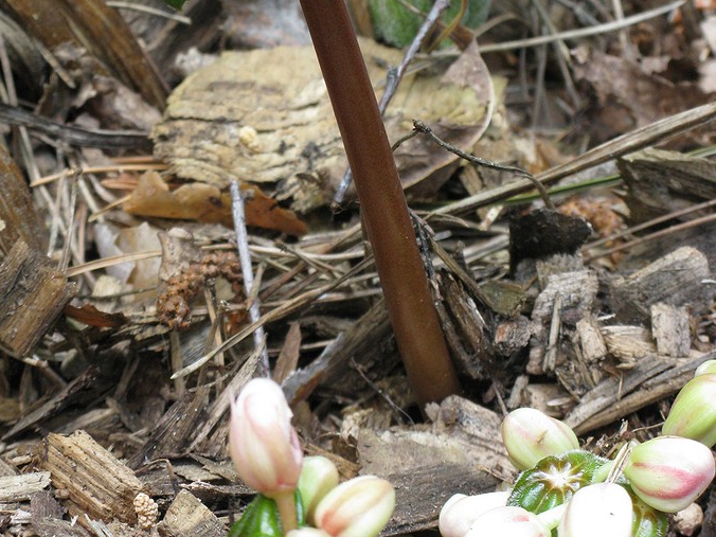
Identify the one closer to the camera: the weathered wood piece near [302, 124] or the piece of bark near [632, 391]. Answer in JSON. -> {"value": "piece of bark"}
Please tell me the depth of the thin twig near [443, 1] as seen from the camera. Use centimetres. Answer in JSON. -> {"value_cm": 40.0}
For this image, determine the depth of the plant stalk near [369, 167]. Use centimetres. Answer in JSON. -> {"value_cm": 31.4}
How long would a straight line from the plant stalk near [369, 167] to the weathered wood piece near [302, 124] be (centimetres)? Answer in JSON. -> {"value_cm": 10.2}
